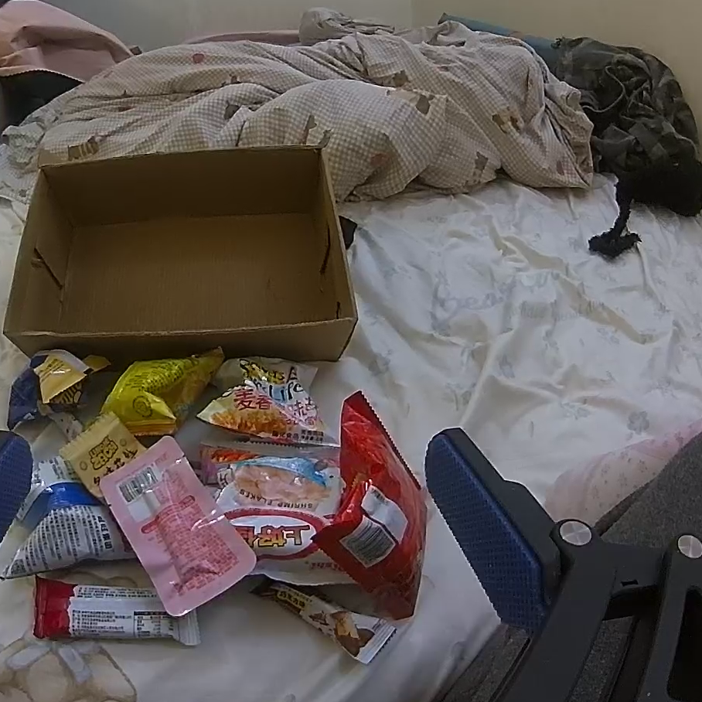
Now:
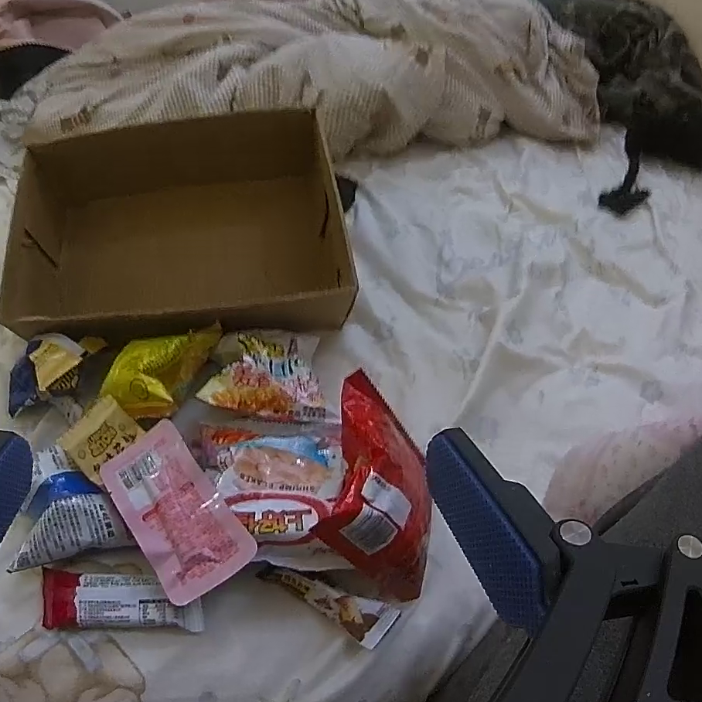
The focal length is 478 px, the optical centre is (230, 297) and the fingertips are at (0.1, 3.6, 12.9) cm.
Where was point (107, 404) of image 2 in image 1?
[109, 420]
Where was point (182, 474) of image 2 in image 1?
[183, 488]
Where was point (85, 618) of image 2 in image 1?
[78, 628]
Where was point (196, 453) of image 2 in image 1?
[197, 470]
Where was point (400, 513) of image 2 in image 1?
[397, 527]
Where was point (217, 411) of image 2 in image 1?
[218, 431]
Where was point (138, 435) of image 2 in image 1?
[139, 451]
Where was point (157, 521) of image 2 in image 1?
[156, 533]
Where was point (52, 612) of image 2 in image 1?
[43, 621]
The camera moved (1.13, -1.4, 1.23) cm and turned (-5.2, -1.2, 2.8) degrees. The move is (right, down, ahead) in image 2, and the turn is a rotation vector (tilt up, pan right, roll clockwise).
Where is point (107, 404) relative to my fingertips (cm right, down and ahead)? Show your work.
Same point in image 1: (109, 420)
Lens distortion: small
With the camera's turn undone = (109, 420) rotated by (5.2, 1.2, -2.8) degrees = (127, 380)
Disparity in y = 380 - 404 = -24 px
Pixels from centre = 380 - 297 = 83 px
Depth = (focal length × move down - pixels from centre × move ahead) / disparity = (478 × (-1.4) - 83 × 1.23) / (-24) = (-669.2 - 102.09) / (-24) = -771.29 / (-24) = 32.1 cm
Right of the camera ≈ -8.6 cm
Down from the camera ≈ 7.5 cm
From the fingertips = (right, down, depth) - fingertips = (-8.6, 7.5, 32.1) - (0.1, 3.6, 12.9) = (-8.7, 3.9, 19.2) cm
Would closing now pinch that exact spot? no
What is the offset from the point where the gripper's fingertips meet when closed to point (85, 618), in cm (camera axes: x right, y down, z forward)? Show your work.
Same point in image 1: (78, 628)
Lens distortion: too large to triangulate
Depth by eye ≈ 23.4 cm
Right of the camera ≈ -8.8 cm
Down from the camera ≈ 19.6 cm
From the fingertips = (right, down, depth) - fingertips = (-8.8, 19.6, 23.4) - (0.1, 3.6, 12.9) = (-8.9, 16.0, 10.5) cm
Would closing now pinch that exact spot? no
